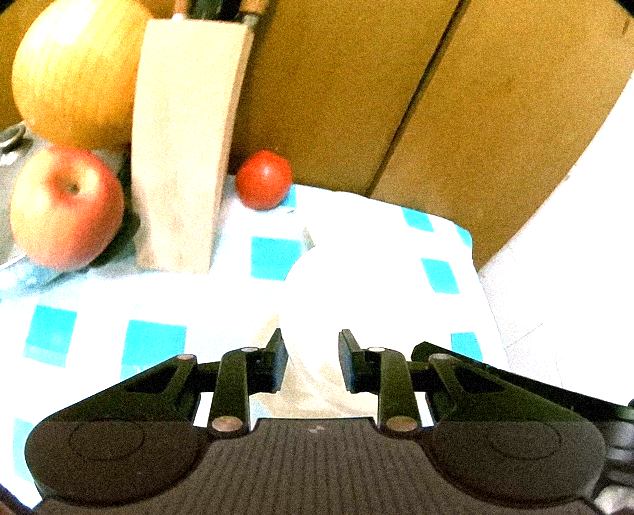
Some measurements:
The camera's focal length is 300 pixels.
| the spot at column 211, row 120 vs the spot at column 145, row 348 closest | The spot at column 211, row 120. |
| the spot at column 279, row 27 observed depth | 22.8 cm. |
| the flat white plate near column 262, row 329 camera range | 24.0 cm. |
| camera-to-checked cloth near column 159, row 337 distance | 22.2 cm. |
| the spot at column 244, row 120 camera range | 31.5 cm. |
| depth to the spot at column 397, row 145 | 35.9 cm. |
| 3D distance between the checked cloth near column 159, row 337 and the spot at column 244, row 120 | 25.6 cm. |
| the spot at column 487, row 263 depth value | 61.7 cm. |
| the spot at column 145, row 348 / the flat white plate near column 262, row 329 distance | 10.3 cm. |
